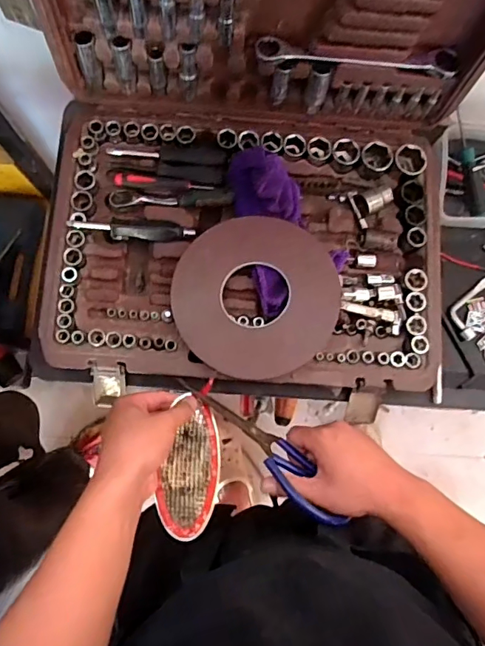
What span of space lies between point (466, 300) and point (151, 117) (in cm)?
46.9

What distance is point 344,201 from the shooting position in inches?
24.12

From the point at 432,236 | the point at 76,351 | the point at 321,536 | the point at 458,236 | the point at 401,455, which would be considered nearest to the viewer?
the point at 321,536

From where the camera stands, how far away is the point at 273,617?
1.107ft

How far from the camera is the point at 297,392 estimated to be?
1.911ft

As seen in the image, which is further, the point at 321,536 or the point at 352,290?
the point at 352,290

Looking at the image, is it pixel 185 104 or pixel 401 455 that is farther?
pixel 401 455

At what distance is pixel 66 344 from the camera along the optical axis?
542 millimetres

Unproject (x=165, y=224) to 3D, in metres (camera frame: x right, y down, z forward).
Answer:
(-0.093, -0.119, 0.578)

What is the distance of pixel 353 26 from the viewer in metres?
0.483

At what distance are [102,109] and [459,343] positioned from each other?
1.787ft

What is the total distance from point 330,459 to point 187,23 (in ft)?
1.533

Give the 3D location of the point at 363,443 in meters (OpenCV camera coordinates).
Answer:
(0.122, 0.121, 0.510)

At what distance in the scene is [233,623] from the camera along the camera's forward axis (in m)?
0.346

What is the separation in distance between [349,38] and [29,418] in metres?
0.812

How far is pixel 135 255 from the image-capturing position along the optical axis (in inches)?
23.92

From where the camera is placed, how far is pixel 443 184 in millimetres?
615

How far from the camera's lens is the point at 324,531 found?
0.481 meters

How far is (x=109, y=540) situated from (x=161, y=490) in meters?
0.092

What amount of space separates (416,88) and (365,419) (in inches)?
15.75

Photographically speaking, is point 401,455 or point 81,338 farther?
point 401,455

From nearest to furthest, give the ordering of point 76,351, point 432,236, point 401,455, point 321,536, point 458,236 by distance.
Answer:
point 321,536 < point 76,351 < point 432,236 < point 458,236 < point 401,455

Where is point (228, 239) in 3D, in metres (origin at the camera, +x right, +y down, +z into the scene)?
(-0.017, -0.100, 0.578)
